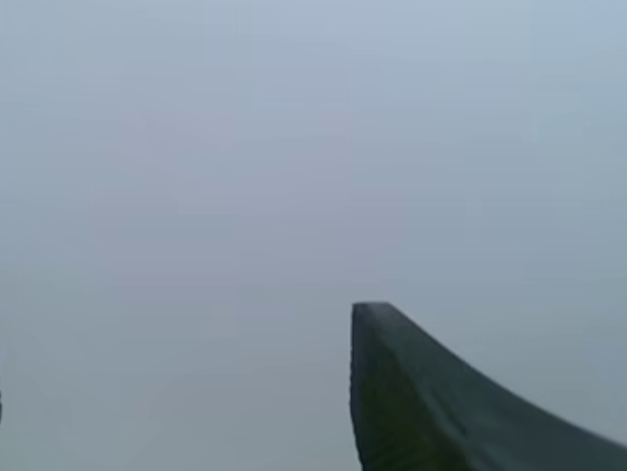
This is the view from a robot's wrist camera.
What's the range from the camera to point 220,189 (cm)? 35.2
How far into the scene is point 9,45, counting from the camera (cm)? 32.7
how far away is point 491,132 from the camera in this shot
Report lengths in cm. 37.3
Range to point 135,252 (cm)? 34.8
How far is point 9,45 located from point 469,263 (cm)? 26.1
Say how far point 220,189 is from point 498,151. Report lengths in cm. 14.8
